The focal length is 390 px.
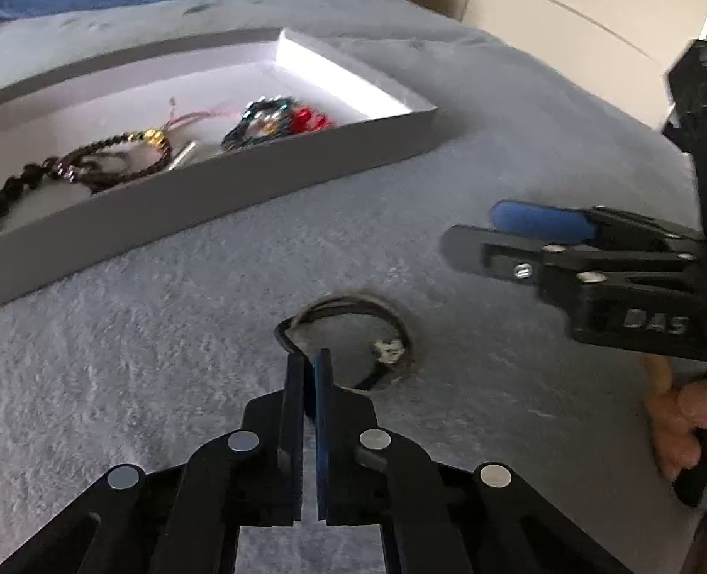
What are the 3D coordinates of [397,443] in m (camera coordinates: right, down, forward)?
(0.010, 0.034, 0.079)

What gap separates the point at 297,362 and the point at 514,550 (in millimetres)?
80

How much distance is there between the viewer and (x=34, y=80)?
18.0 cm

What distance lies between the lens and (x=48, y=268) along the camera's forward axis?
121 mm

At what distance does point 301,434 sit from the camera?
0.08 meters

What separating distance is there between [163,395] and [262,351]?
39 mm

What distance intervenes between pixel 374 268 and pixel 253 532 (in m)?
0.12

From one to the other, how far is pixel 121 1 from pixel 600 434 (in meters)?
1.00

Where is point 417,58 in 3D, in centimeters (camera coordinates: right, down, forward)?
(9.2, -29.9, 44.5)

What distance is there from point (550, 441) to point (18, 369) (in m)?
0.21

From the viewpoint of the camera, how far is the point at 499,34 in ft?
3.89

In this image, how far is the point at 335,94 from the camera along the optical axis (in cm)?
29.2

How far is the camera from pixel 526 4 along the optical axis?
102.1 cm

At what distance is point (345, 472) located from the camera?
0.07 meters

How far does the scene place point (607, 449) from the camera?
0.441 feet

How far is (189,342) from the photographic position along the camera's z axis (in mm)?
132

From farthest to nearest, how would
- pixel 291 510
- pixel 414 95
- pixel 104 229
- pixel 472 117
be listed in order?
pixel 472 117, pixel 414 95, pixel 104 229, pixel 291 510

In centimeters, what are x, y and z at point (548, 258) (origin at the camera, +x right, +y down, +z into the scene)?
(6.8, -0.9, 12.3)

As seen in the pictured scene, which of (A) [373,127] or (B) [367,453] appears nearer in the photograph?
(B) [367,453]

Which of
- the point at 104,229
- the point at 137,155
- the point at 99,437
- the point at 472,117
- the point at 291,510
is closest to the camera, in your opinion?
the point at 291,510

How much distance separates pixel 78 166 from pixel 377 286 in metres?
0.17

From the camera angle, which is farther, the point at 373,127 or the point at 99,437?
the point at 373,127

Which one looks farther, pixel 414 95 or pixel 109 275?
pixel 414 95
